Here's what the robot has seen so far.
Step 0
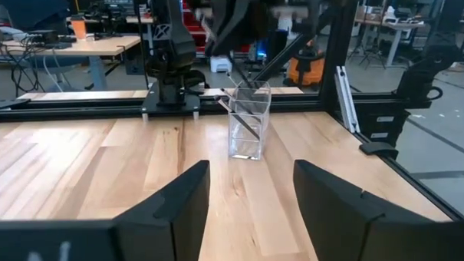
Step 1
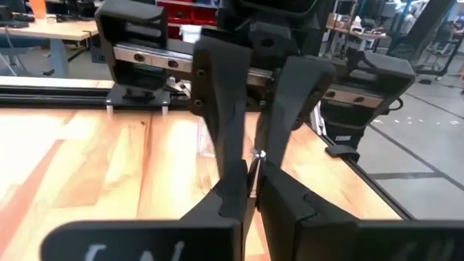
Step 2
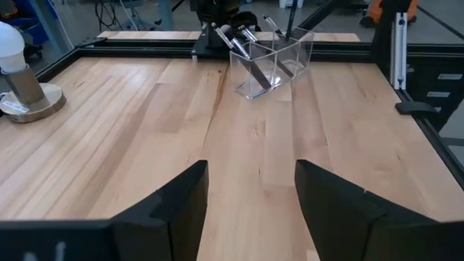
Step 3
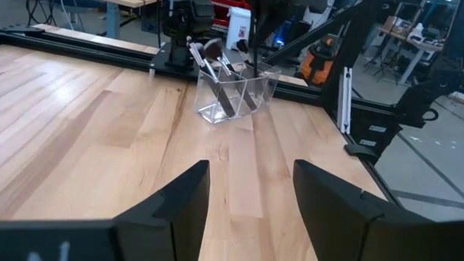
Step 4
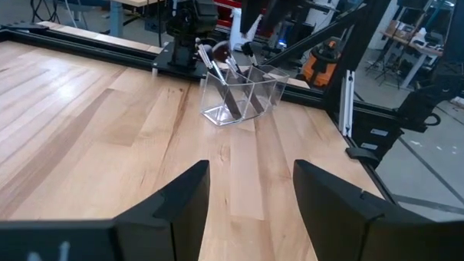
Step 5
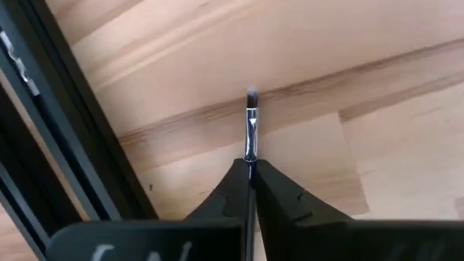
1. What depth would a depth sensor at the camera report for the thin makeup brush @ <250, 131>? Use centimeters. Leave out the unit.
9.7
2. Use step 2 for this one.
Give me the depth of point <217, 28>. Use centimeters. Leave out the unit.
51.1
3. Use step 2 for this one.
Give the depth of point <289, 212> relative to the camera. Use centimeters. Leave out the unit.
28.7
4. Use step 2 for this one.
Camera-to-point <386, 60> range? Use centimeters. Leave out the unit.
52.4
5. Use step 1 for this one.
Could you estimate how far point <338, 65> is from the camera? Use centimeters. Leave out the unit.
15.4
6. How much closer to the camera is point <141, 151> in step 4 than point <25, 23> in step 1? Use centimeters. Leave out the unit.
117.6
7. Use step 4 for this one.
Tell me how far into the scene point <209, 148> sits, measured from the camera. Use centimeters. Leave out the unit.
37.4
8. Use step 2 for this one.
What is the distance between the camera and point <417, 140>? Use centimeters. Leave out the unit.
37.1
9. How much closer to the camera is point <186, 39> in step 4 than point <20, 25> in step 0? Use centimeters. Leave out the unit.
181.7
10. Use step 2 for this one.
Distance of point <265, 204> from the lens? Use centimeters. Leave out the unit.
29.5
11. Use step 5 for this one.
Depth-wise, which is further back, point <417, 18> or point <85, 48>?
point <85, 48>
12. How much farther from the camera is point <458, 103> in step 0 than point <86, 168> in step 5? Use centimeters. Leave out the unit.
301.6
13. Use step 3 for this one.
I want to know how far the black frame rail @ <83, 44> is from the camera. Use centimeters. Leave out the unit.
56.6
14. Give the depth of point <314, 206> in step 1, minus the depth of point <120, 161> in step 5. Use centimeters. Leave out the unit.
-4.4
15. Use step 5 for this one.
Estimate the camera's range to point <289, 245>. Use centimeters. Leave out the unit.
6.3
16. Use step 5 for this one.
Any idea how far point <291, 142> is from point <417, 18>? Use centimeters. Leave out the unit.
5.6
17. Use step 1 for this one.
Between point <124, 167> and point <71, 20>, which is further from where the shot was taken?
point <71, 20>
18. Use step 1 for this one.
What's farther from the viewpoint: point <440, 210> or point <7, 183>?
point <440, 210>
